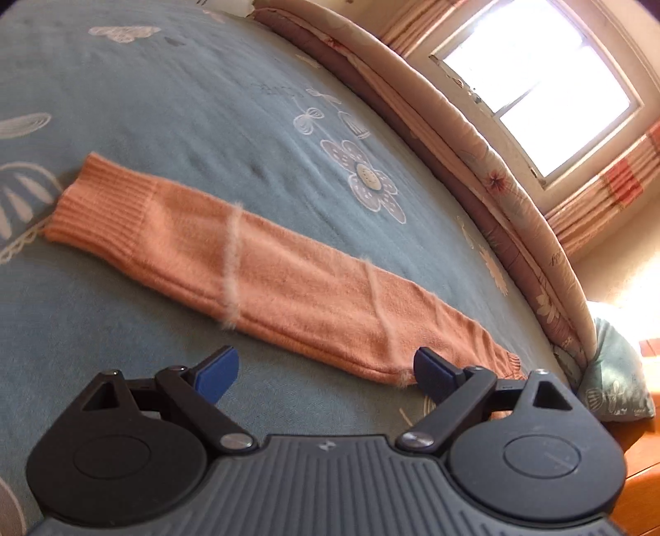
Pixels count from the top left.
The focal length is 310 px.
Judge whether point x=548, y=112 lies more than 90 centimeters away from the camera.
Yes.

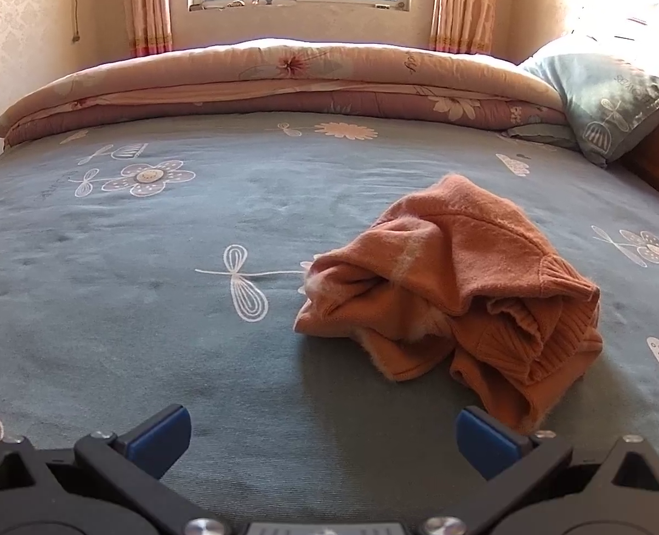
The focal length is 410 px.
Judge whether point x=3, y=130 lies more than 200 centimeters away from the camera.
No.

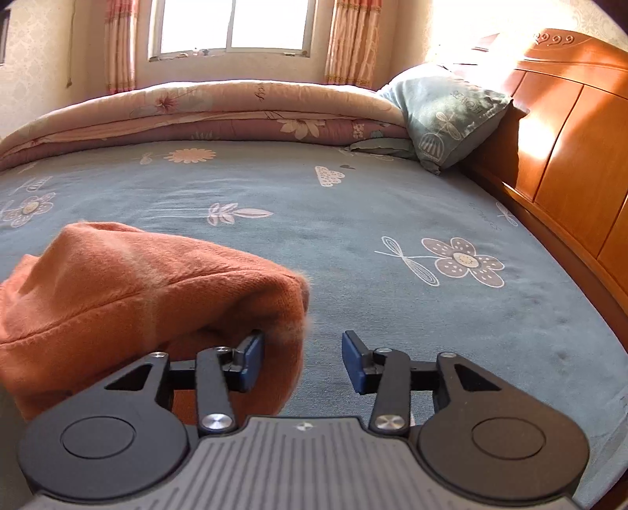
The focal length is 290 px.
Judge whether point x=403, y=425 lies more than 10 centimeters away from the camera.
No.

